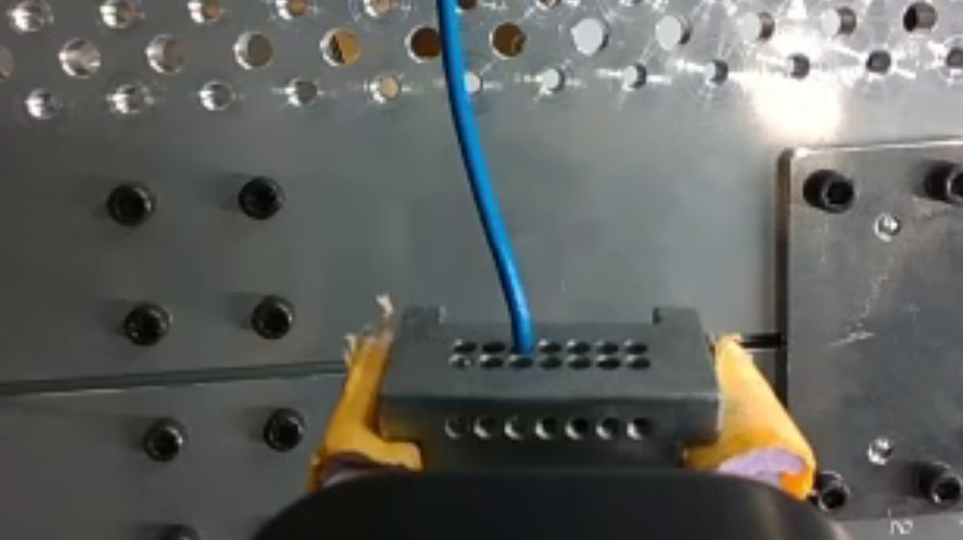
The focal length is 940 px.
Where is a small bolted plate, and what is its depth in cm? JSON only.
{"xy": [883, 324], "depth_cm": 24.4}
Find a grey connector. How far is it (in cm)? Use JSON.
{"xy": [550, 372], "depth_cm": 11.6}
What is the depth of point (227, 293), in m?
0.236
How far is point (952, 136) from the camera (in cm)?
23.9
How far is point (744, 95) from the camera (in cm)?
23.3
